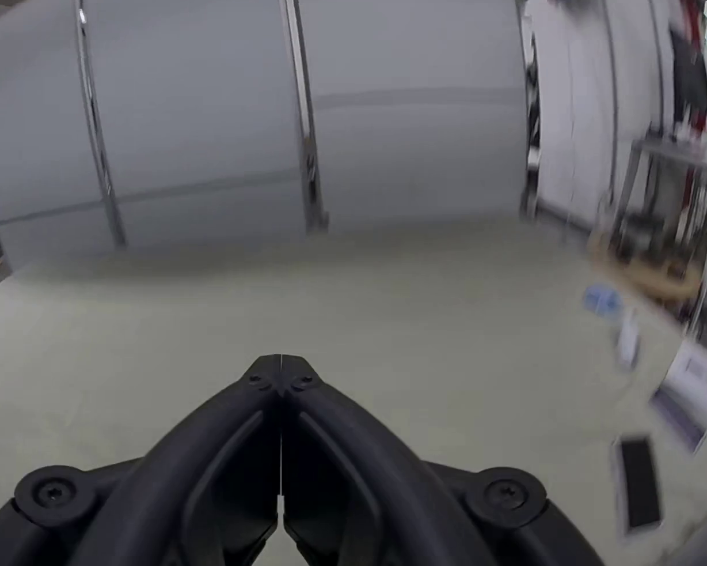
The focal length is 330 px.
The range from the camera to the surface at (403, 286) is 0.80 meters.
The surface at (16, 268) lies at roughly 1.34 meters from the camera.
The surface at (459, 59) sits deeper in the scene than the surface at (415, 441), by 0.86 meters.
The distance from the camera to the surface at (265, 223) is 1.53 meters.
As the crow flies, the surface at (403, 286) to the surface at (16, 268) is 2.34 meters.
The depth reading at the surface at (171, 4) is 0.93 meters.
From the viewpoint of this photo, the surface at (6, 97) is 0.86 meters away.
